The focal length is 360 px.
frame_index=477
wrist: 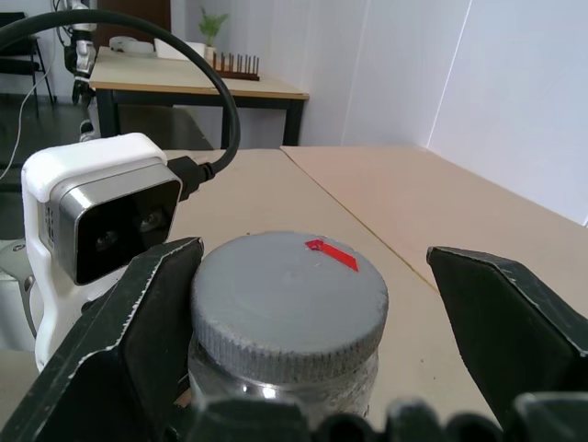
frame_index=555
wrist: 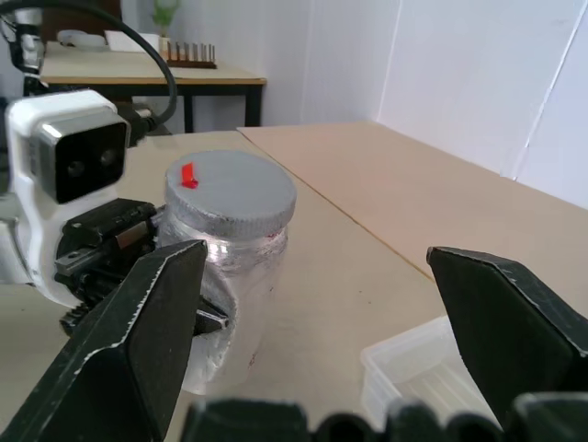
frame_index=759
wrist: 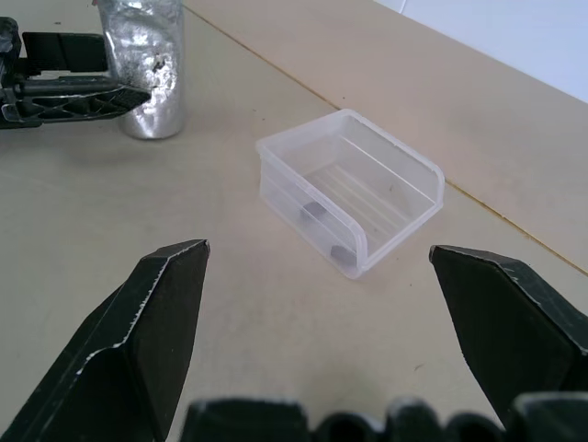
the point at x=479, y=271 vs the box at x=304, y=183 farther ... The box at x=304, y=183
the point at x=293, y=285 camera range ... 229 millimeters
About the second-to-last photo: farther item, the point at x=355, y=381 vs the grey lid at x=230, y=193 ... The point at x=355, y=381
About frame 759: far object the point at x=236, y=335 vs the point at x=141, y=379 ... The point at x=236, y=335
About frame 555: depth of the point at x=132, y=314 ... 62 millimeters
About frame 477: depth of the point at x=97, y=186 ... 118 millimeters
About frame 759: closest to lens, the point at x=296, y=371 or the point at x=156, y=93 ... The point at x=296, y=371
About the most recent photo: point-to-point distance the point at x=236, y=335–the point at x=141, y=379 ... 142 millimeters
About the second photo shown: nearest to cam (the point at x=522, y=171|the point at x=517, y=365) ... The point at x=517, y=365
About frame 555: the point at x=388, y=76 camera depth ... 951 millimeters
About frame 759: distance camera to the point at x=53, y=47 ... 253 millimeters
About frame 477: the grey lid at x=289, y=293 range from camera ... 78 millimeters
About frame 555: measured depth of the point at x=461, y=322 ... 87 millimeters
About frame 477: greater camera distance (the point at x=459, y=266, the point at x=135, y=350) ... The point at x=459, y=266
